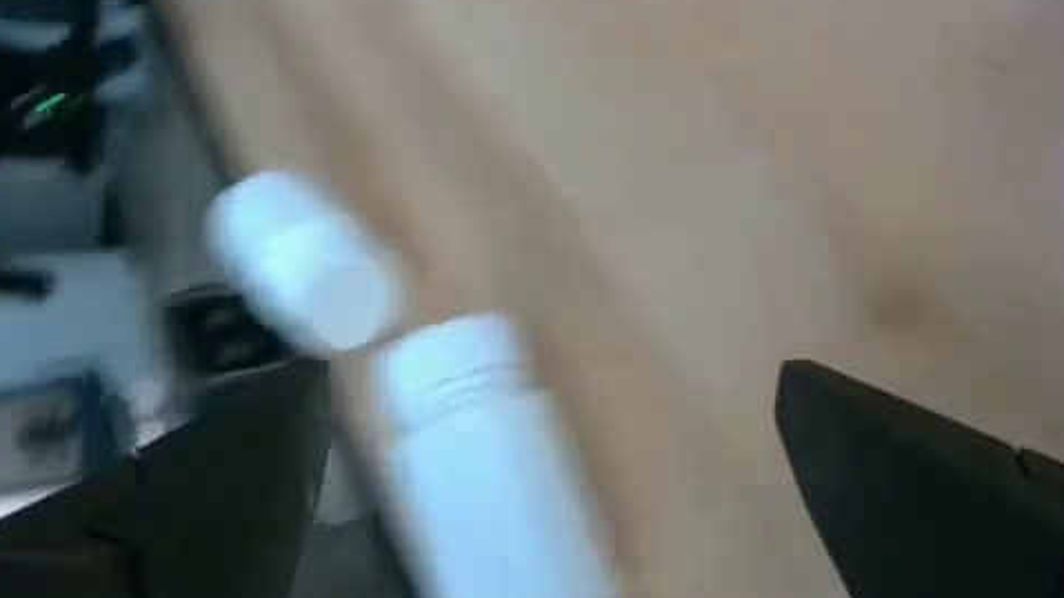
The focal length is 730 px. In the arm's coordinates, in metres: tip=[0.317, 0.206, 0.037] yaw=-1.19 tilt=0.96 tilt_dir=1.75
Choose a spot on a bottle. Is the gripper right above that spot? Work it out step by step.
Bottle: pixel (496, 523)
Spot straight below the gripper: (765, 348)
Offset right in the picture: about -0.056 m
Offset up in the picture: about -0.055 m
Picture right, in the arm's axes = (cos(yaw), sin(yaw)) = (cos(-1.19), sin(-1.19)) = (0.372, -0.928)
Picture up, in the arm's axes = (-sin(yaw), cos(yaw)) = (0.928, 0.372)
Move = offset right * picture right + offset up * picture up = -0.056 * (0.372, -0.928) + (-0.055) * (0.928, 0.372) = (-0.072, 0.032) m
Goal = tip + move = (0.317, 0.206) + (-0.072, 0.032) = (0.245, 0.238) m
Distance to move = sqrt((-0.072)^2 + 0.032^2) = 0.079 m
Lined up (within 0.02 m)? 0.079 >= 0.02, so no
